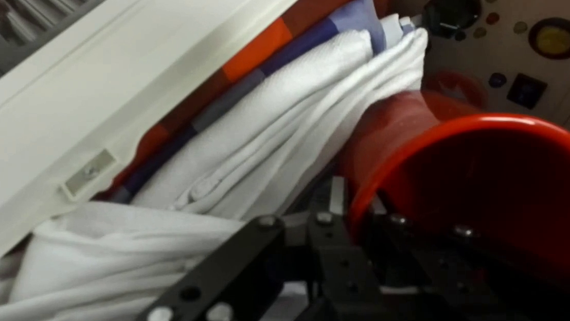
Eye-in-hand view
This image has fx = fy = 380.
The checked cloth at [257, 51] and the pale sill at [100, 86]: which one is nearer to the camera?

the pale sill

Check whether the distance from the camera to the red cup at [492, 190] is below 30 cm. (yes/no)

Yes.

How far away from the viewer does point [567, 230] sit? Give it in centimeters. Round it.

The camera is 15 cm from point [567, 230].

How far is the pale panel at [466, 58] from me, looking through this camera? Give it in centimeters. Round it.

Close to 23 cm.

